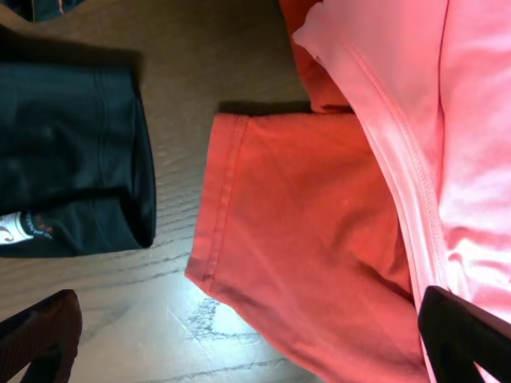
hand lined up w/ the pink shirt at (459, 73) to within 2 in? No
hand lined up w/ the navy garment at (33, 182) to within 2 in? No
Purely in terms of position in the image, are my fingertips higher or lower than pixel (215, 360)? In the image, the fingertips appear higher than pixel (215, 360).
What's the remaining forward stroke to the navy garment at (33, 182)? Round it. That'd be 12 cm.
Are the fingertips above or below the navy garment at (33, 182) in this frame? The fingertips appear below the navy garment at (33, 182) in the frame.
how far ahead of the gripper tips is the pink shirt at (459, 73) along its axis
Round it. 13 cm from the fingertips.
